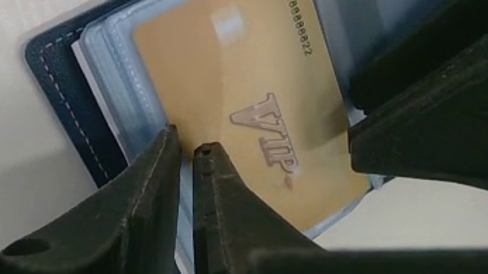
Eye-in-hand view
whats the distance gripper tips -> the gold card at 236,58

I'd put it at 0.03 m.

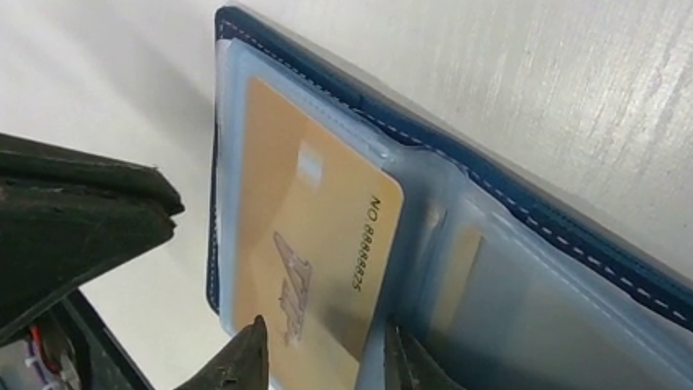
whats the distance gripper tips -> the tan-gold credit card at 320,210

I'd put it at 0.03 m.

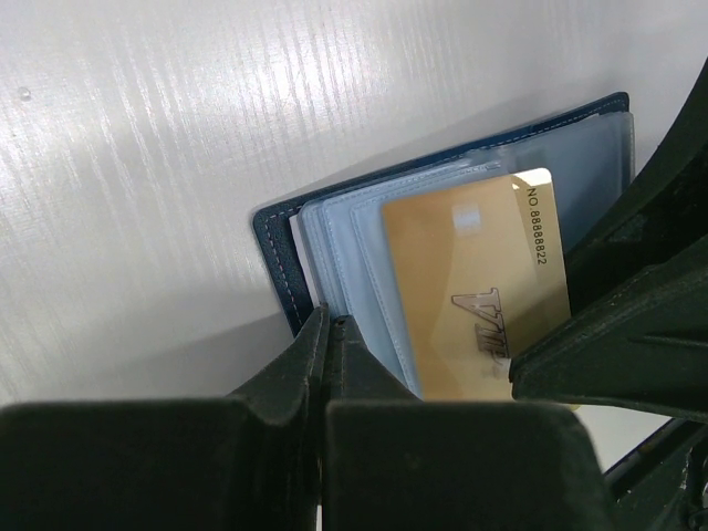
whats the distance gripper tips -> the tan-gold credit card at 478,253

I'd put it at 0.05 m.

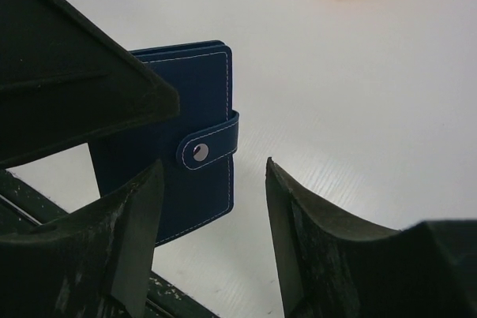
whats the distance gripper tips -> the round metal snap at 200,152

I'd put it at 0.02 m.

